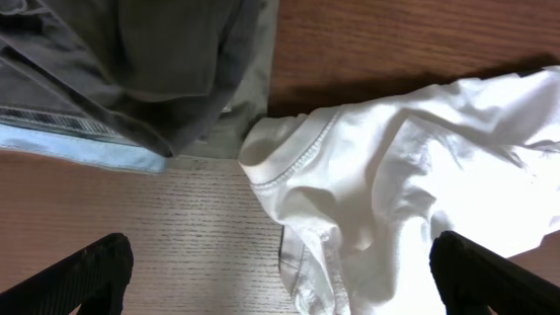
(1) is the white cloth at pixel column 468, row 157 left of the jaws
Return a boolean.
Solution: False
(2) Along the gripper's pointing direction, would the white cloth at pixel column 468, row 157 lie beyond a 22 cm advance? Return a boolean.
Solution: False
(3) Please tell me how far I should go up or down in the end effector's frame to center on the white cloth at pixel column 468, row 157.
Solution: Down: 3.2 cm
